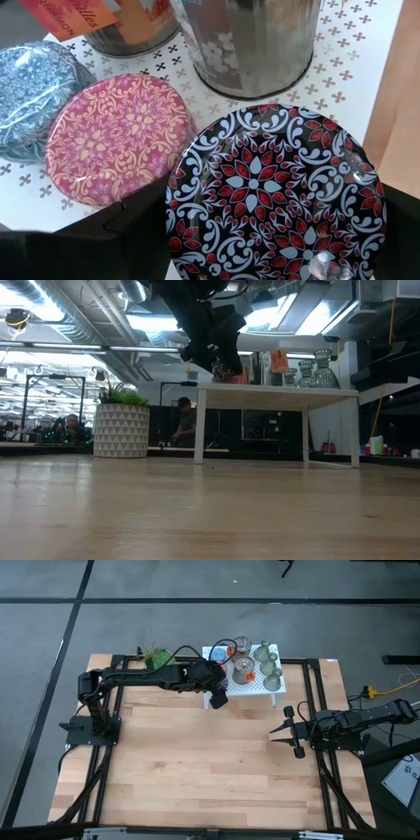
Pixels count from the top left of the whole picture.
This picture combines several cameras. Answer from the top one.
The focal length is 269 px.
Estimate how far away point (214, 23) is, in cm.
11.1
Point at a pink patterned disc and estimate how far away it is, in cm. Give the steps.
Location: (118, 138)
Endpoints: (49, 174), (183, 99)
Span in pixels = √((183 - 49)² + (174 - 99)²) = 154 px
Real span ≈ 6.2 cm
Depth = focal length × real span / span in pixels = 269 × 6.2 / 154 = 10.8 cm
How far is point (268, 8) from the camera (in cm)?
10.5
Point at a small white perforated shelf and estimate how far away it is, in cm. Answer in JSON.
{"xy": [349, 44], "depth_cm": 16.9}
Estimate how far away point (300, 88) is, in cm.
15.9
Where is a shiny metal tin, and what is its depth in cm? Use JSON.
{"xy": [257, 32], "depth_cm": 11.4}
